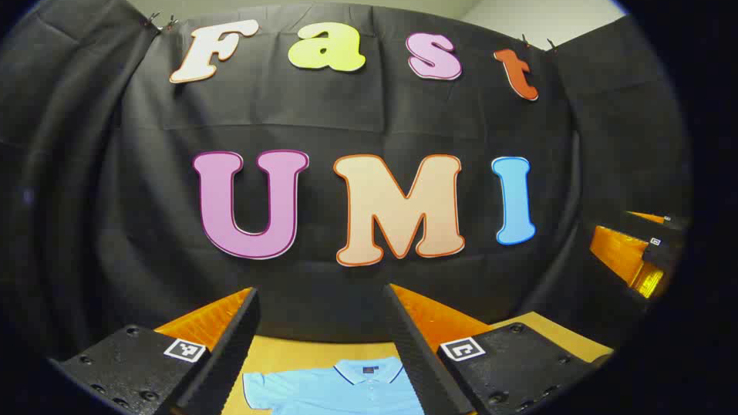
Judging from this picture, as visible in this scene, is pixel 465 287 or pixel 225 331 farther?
pixel 465 287

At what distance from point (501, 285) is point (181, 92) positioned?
3.765 ft

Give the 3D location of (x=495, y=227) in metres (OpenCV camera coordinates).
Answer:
(0.355, 0.071, 0.623)

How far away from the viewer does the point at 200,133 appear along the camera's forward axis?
0.49 m

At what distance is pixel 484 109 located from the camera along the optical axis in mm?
675

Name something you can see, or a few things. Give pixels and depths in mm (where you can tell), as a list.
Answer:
- light blue polo shirt [339, 407]
- black cloth wall [324, 118]: 556 mm
- wooden table [274, 353]: 530 mm

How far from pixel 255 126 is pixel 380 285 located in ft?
1.78

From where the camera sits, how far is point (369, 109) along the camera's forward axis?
58.9cm

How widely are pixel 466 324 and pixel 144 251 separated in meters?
0.76

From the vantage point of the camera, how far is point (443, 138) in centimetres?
61.5

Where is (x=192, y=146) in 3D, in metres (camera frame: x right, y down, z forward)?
(-0.437, -0.166, 0.481)

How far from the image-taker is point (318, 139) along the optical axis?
21.49 inches

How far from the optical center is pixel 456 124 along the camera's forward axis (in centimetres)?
64.1

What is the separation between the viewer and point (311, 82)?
56.5 centimetres

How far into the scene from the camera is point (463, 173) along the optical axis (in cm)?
62.2

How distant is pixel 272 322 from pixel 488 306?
62.6 centimetres

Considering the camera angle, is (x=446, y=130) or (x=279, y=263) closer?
(x=279, y=263)
